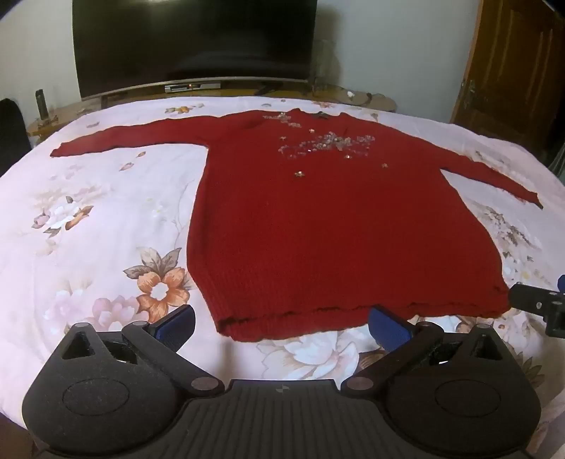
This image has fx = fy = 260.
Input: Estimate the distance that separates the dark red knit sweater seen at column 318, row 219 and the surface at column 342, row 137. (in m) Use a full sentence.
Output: Measured in 3D, the distance from the dark red knit sweater seen at column 318, row 219 to the surface at column 342, row 137 is 0.296 meters.
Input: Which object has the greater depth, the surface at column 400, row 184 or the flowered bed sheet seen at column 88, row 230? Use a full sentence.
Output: Depth comparison of the surface at column 400, row 184 and the flowered bed sheet seen at column 88, row 230: the farther is the surface at column 400, row 184.
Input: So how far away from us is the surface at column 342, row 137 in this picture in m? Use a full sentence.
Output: The depth of the surface at column 342, row 137 is 0.510 meters.
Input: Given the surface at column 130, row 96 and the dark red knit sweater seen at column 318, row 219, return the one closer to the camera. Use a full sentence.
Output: In this photo, of the surface at column 130, row 96 and the dark red knit sweater seen at column 318, row 219, the one closer to the camera is the dark red knit sweater seen at column 318, row 219.
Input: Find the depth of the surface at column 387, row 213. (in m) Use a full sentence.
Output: The surface at column 387, row 213 appears at a camera distance of 0.324 meters.
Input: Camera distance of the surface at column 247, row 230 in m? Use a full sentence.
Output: The camera is separated from the surface at column 247, row 230 by 0.280 meters.
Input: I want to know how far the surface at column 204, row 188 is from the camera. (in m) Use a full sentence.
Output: Measured from the camera, the surface at column 204, row 188 is 0.322 meters away.
